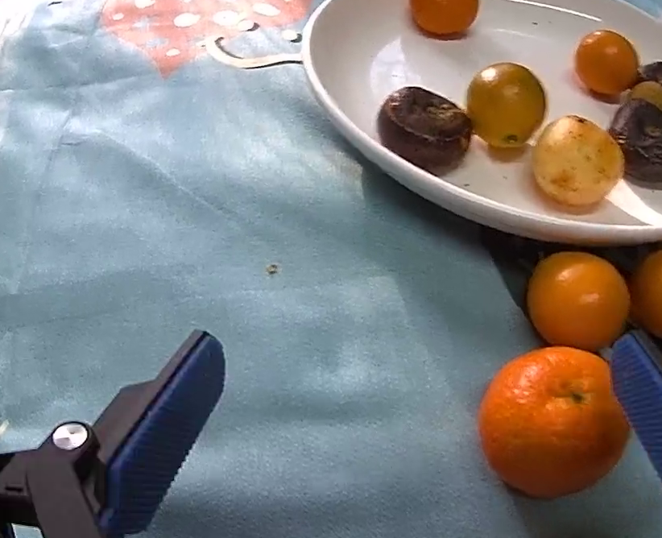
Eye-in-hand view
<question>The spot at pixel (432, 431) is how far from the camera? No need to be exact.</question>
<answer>150 millimetres</answer>
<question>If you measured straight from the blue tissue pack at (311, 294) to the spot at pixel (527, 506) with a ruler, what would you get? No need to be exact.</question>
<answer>no blue tissue pack in view</answer>
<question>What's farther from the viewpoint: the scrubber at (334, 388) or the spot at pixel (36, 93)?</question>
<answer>not in this picture</answer>
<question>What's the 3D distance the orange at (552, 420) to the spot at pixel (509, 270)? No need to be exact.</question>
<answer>80 millimetres</answer>
